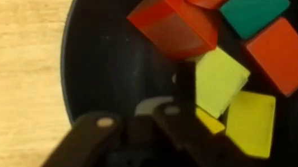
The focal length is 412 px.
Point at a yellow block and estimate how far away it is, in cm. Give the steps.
Location: (252, 122)
Opposite edges: (226, 121), (273, 127)
Span in the image = sqrt((273 - 226)**2 + (127 - 121)**2) = 47 px
True span ~ 2.8 cm
Distance = focal length * true span / span in the image = 412 * 2.8 / 47 = 24.5 cm
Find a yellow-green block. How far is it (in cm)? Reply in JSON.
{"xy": [220, 81], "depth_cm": 22.6}
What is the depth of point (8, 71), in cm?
25.9
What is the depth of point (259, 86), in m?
0.253
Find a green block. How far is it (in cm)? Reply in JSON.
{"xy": [254, 5], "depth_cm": 22.4}
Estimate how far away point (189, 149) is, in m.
0.096
